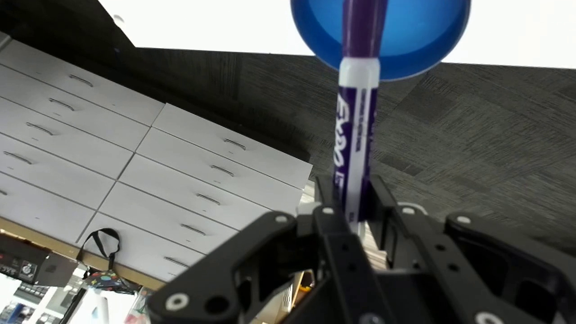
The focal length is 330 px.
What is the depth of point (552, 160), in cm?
114.4
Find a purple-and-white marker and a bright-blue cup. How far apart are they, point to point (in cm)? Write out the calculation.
Purple-and-white marker: at (354, 106), depth ≈ 13.5 cm
Bright-blue cup: at (425, 23), depth ≈ 15.1 cm
Gap in the image plane ≈ 5.4 cm
Depth gap = 15.1 - 13.5 = 1.6 cm
Straight-line distance = √(gap in the image plane² + depth gap²) = √(5.4² + 1.6²) = 5.6 cm
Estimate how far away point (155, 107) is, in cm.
156.1
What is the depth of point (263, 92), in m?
1.40
